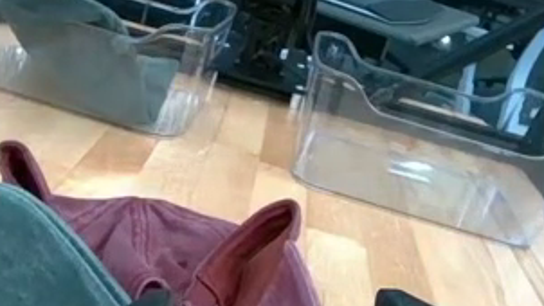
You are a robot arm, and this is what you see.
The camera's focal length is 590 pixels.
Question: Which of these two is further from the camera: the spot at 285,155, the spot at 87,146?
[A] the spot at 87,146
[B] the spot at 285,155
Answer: B

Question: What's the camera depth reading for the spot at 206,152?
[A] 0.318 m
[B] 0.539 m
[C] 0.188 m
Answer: B

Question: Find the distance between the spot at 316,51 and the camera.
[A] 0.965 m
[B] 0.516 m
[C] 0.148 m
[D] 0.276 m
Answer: B

